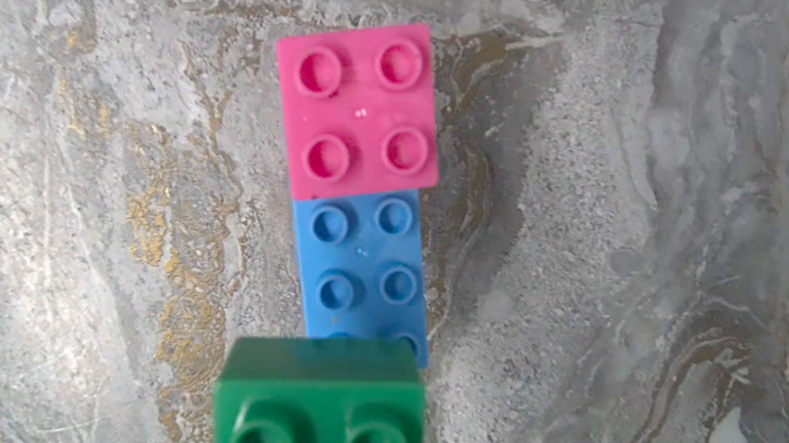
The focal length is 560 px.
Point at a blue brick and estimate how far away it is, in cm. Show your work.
Position in the image: (358, 234)
Endpoints: (302, 288), (422, 278)
Apparent size = sqrt((422 - 302)^2 + (288 - 278)^2) = 120 px
True size: about 2.6 cm
Distance from the camera = focal length * true size / apparent size = 560 * 2.6 / 120 = 12.1 cm
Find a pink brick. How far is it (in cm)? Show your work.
Position in the image: (358, 78)
Endpoints: (284, 119), (434, 104)
Apparent size = sqrt((434 - 284)^2 + (119 - 104)^2) = 151 px
True size: about 3.1 cm
Distance from the camera = focal length * true size / apparent size = 560 * 3.1 / 151 = 11.5 cm
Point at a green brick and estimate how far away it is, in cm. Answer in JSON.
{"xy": [318, 405], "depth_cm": 7.9}
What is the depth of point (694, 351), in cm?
24.5
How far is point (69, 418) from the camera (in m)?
0.221
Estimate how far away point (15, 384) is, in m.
0.217
